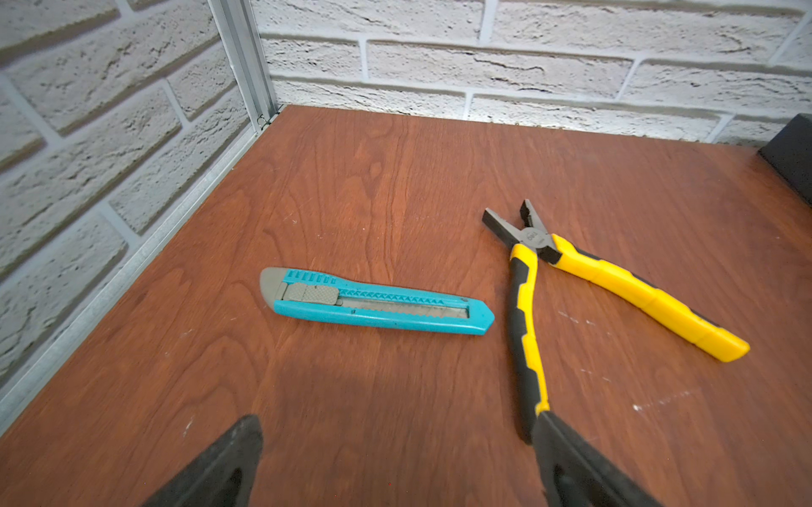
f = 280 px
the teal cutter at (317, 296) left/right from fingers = Left by 54 millimetres
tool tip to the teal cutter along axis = 95 millimetres
